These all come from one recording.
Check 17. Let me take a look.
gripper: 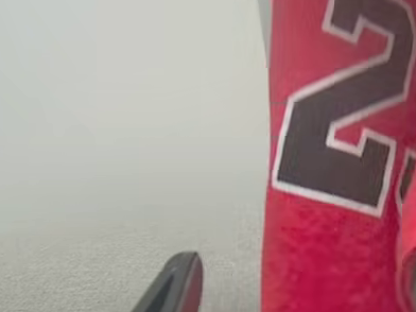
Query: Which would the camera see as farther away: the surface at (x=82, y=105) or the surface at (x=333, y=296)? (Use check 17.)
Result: the surface at (x=82, y=105)
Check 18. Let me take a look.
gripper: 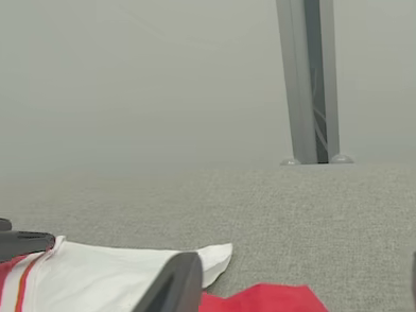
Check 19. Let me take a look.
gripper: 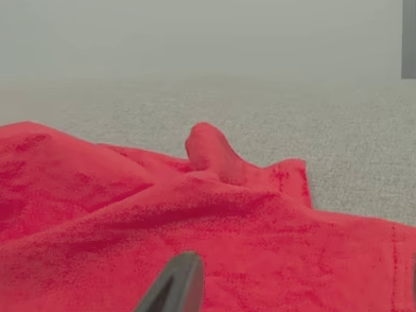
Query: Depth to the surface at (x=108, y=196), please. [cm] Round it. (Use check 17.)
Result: 88 cm
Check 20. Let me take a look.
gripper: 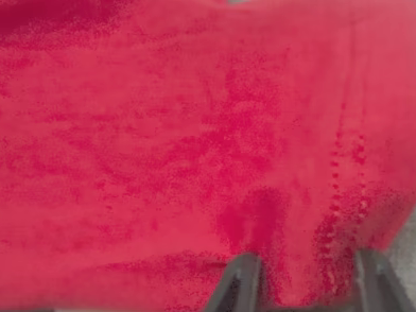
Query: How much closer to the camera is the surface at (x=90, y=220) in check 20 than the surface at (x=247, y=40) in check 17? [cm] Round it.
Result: 62 cm
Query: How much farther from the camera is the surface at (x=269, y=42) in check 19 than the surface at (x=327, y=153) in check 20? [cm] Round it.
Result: 69 cm
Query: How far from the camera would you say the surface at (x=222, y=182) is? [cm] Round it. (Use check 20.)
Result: 12 cm
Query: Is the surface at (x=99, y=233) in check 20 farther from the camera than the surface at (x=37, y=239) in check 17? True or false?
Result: false
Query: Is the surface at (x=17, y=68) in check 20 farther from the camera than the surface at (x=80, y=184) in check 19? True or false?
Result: false
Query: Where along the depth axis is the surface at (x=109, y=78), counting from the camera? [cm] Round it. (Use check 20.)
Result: 14 cm
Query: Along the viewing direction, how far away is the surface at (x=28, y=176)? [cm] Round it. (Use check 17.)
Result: 91 cm
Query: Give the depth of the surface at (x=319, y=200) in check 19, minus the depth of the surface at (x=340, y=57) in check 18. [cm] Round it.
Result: -43 cm
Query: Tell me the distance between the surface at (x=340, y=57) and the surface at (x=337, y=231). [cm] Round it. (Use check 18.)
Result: 42 cm
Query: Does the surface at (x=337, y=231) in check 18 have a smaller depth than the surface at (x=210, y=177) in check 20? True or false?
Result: false
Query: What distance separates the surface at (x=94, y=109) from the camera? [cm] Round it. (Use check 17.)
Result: 83 cm
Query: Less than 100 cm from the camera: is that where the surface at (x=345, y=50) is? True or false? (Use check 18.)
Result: true
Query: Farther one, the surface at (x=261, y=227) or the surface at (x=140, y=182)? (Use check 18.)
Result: the surface at (x=140, y=182)
